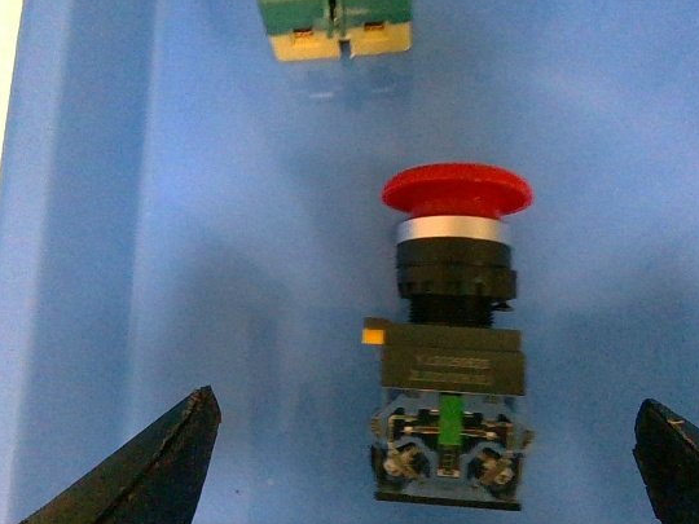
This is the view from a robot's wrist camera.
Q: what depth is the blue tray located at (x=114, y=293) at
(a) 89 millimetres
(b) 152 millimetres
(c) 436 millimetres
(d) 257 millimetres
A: b
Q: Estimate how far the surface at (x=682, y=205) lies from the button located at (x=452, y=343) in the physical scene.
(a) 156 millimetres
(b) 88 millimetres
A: b
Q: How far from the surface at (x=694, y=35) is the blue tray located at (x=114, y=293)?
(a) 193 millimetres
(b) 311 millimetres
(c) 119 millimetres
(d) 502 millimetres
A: a
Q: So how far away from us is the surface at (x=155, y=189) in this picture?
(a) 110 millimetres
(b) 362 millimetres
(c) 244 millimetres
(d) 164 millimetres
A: d
